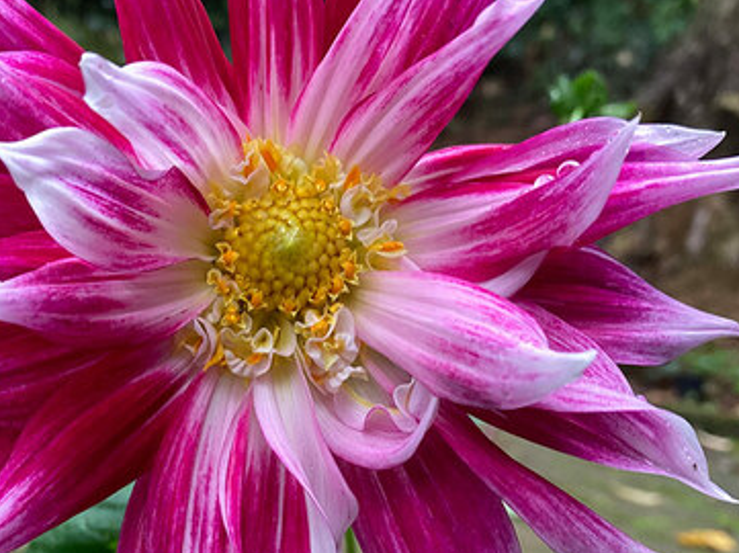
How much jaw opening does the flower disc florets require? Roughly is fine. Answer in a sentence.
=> The flower disc florets measures 3 centimetres across.
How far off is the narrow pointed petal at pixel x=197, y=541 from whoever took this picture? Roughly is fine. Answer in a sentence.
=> In this image, the depth of the narrow pointed petal at pixel x=197, y=541 is roughly 22 centimetres.
